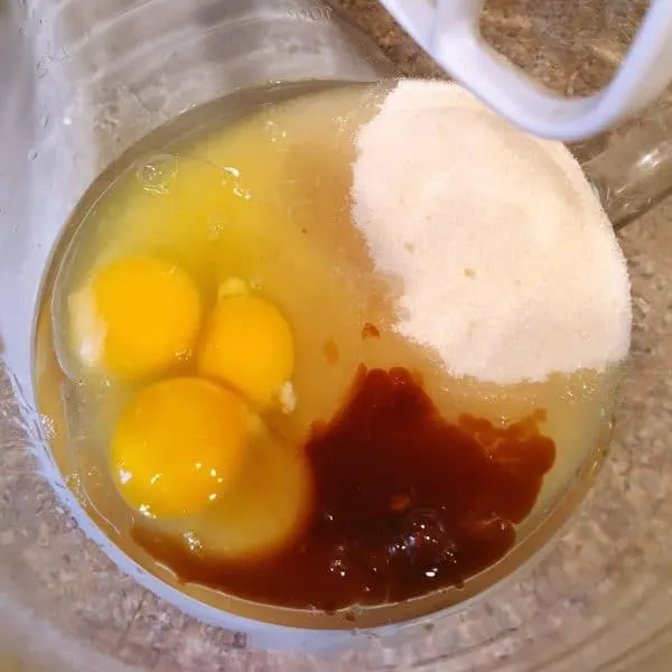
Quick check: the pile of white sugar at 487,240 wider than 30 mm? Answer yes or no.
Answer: yes
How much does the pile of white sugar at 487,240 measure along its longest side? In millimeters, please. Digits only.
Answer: 100
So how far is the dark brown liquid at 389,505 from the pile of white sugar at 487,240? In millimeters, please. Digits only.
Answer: 82
